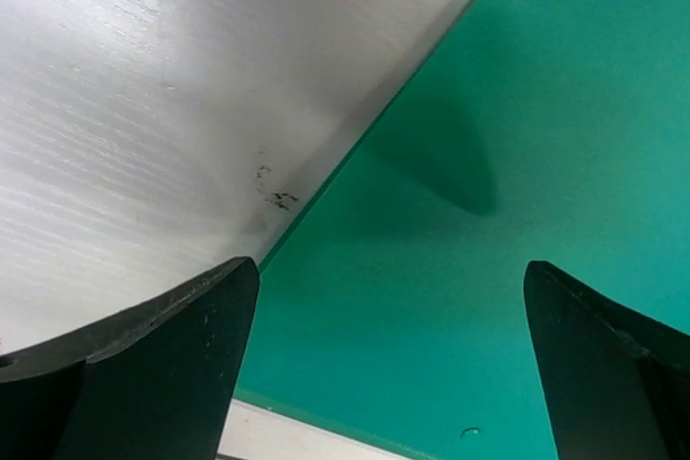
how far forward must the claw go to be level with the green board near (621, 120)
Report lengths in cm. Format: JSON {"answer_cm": 3.3}
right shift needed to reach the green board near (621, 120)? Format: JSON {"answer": true}
